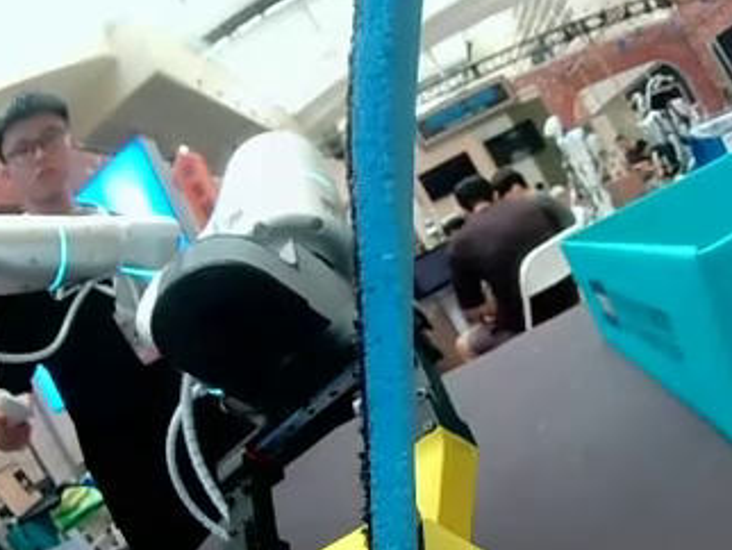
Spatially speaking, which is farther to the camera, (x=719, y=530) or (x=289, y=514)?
(x=289, y=514)

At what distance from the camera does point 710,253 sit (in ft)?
0.68

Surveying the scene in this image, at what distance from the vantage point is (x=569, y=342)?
2.050 feet

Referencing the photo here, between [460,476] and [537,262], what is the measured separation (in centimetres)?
160.0

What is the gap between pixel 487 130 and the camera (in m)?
7.10

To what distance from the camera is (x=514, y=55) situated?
6.83 metres

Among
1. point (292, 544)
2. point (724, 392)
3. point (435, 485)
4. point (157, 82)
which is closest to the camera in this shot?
point (435, 485)

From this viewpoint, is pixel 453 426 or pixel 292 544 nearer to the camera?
pixel 453 426

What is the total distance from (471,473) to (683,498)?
189 millimetres

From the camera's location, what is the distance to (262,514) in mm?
201

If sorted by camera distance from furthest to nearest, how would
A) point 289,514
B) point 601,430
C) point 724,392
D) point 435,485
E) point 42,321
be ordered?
1. point 42,321
2. point 289,514
3. point 601,430
4. point 724,392
5. point 435,485

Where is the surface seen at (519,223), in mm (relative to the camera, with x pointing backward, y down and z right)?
(-1922, -225, 633)

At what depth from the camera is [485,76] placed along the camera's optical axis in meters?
7.10

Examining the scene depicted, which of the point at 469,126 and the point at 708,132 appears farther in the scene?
the point at 469,126

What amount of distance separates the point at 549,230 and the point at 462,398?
144.7cm

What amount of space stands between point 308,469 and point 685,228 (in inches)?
26.51

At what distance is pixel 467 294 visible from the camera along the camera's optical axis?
6.822ft

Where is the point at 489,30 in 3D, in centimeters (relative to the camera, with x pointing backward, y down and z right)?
(-693.4, -407.1, 190.3)

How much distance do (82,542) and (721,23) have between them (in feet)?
26.81

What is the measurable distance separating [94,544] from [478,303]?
201.8 cm

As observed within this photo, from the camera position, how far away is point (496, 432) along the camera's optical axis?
485mm

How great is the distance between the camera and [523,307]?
183.7 cm

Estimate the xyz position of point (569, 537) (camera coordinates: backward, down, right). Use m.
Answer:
(-0.257, 0.169, 0.132)
